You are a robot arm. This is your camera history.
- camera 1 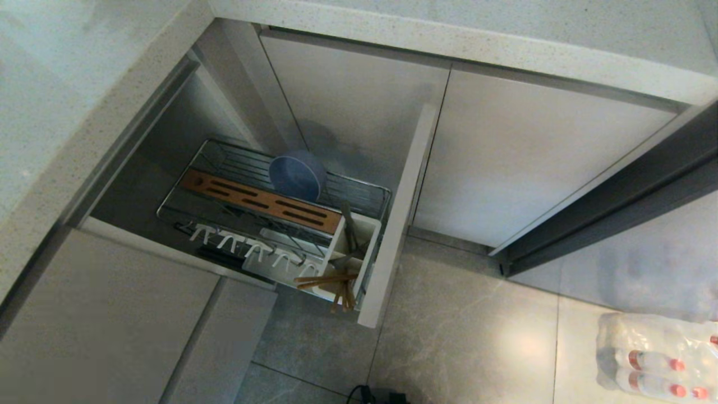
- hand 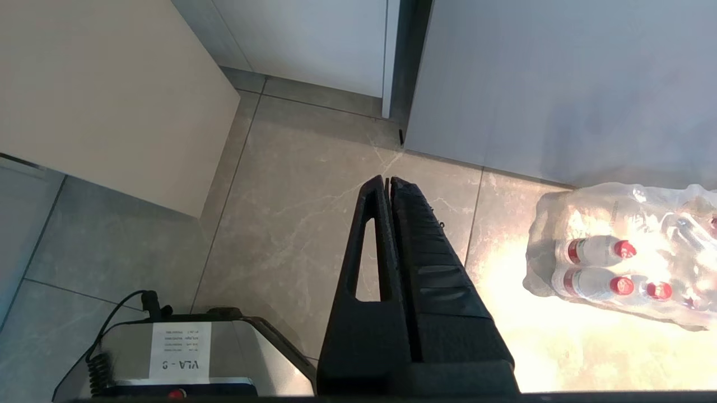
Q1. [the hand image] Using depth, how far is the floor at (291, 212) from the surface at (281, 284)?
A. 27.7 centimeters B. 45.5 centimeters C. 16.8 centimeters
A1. C

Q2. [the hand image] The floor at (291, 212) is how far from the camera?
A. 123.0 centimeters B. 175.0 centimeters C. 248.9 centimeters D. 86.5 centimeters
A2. D

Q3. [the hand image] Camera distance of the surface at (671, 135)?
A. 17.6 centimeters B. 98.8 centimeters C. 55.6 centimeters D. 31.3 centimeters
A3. C

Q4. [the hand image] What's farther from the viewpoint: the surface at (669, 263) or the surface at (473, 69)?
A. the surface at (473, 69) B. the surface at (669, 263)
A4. B

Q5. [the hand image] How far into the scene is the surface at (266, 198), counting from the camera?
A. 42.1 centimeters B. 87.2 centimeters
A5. B

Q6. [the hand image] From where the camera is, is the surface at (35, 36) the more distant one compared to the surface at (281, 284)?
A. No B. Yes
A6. A

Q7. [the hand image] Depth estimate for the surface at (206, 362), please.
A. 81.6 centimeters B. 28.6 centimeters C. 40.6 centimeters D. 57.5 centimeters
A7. D

